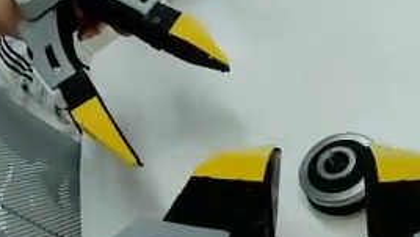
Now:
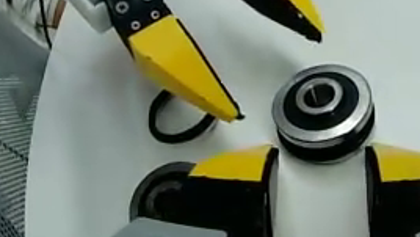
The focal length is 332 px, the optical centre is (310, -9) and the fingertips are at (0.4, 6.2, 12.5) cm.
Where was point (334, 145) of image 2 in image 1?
[351, 203]
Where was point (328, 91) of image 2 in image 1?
[343, 158]
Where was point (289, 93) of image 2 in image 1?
[311, 162]
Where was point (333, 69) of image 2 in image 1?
[345, 137]
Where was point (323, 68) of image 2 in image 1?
[337, 136]
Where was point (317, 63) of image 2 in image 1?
[331, 133]
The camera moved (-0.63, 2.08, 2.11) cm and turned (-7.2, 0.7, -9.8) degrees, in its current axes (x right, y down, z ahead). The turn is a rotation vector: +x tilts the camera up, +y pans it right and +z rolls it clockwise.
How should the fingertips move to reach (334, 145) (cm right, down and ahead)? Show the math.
Same point in image 1: (351, 203)
Lens distortion: large, but it mostly cancels out here
Corrected for the turn = (351, 203) rotated by (7.2, -0.7, 9.8) degrees = (314, 152)
Parallax in x = 314 - 334 = -20 px
Pixels from centre = 314 - 310 = 4 px
Depth = (focal length * move right - pixels from centre * move ahead) / parallax = (332 * (-0.63) - 4 * 2.11) / (-20) = (-209.16 - 8.44) / (-20) = -217.6 / (-20) = 10.9 cm
Right of the camera: about 0.8 cm
Down from the camera: about 5.5 cm
From the fingertips = (right, down, depth) - fingertips = (0.8, 5.5, 10.9) - (0.4, 6.2, 12.5) = (0.4, -0.7, -1.6) cm
Would closing now pinch that exact spot? yes
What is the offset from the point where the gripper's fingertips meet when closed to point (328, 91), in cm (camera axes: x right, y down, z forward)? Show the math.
Same point in image 1: (343, 158)
Lens distortion: too large to triangulate
Estimated depth: about 13.2 cm
Right of the camera = (x - centre x) * depth / focal length = (328 - 310) * 13.2 / 332 = 0.7 cm
Down from the camera = (y - centre y) * depth / focal length = (91 - (-9)) * 13.2 / 332 = 4.0 cm
From the fingertips = (right, down, depth) - fingertips = (0.7, 4.0, 13.2) - (0.4, 6.2, 12.5) = (0.3, -2.2, 0.7) cm
Would closing now pinch that exact spot? no
